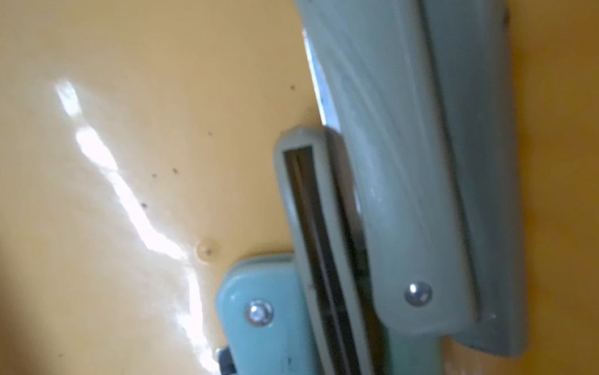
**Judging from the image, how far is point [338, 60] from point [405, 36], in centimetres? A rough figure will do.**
Straight line: 1 cm.

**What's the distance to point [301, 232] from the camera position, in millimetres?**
It's 73 mm away.

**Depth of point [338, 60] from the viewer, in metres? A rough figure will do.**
That's 0.06 m.

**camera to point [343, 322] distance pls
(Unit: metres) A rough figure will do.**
The camera is 0.08 m from point [343, 322].

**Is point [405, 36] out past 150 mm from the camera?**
Nope.

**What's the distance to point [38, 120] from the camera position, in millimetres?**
It's 88 mm away.

